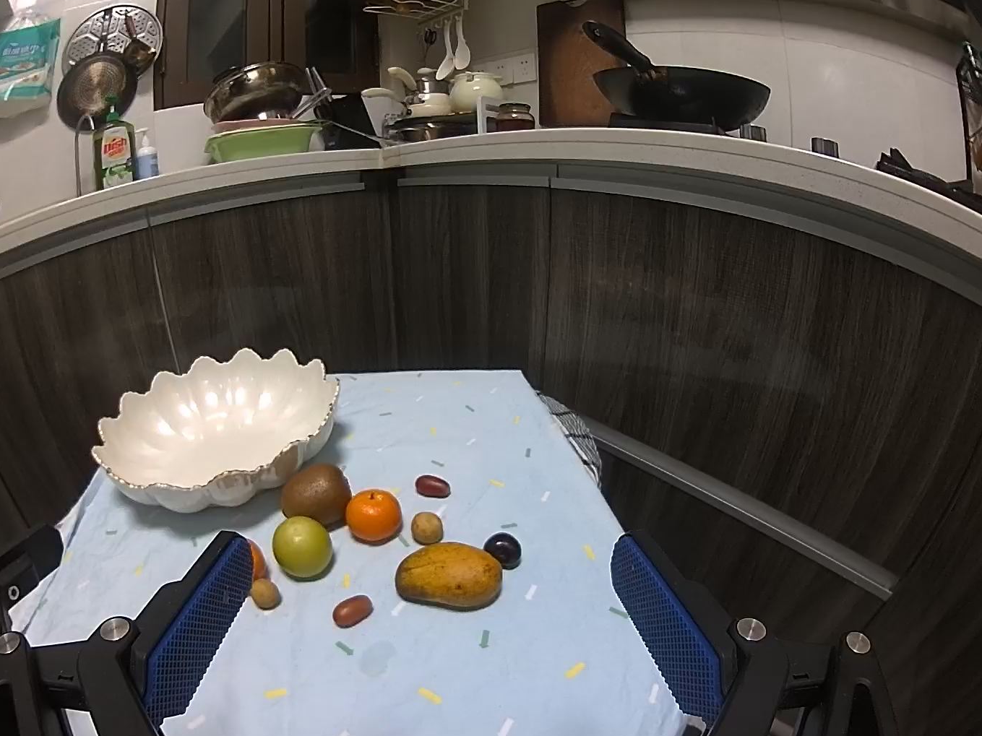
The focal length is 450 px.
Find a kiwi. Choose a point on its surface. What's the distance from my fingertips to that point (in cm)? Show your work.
Where the fingertips would meet: pixel (434, 529), depth ≈ 12.9 cm
Kiwi: pixel (318, 492), depth ≈ 36.1 cm
Forward = object depth - fingertip depth = 36.1 - 12.9 = 23.2 cm
Right of the fingertips ≈ -9.5 cm
Down from the fingertips ≈ 3.6 cm
Total distance = √(forward² + right² + down²) = √(23.2² + (-9.5)² + 3.6²) = 25.3 cm
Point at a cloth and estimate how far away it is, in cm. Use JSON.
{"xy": [527, 721], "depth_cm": 21.3}
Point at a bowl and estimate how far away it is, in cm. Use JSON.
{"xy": [262, 140], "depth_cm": 84.0}
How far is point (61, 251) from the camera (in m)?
0.468
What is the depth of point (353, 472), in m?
0.450
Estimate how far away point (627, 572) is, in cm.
9.7
